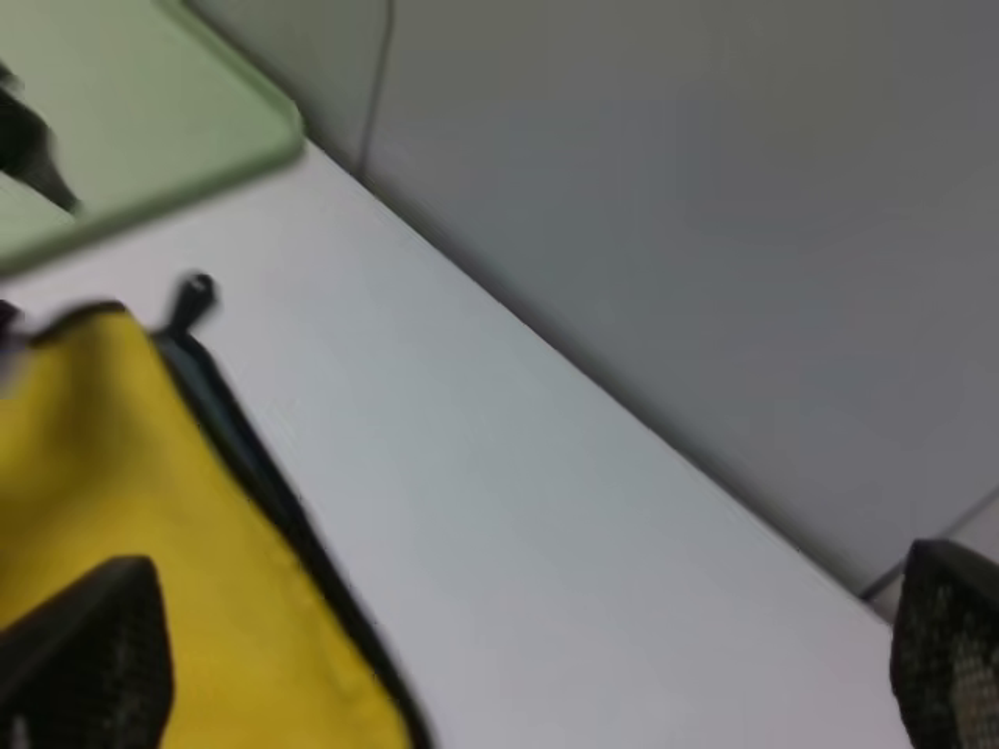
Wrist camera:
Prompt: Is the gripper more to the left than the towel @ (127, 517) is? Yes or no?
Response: no

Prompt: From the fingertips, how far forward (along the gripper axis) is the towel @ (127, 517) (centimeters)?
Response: About 22.4 cm along the axis.

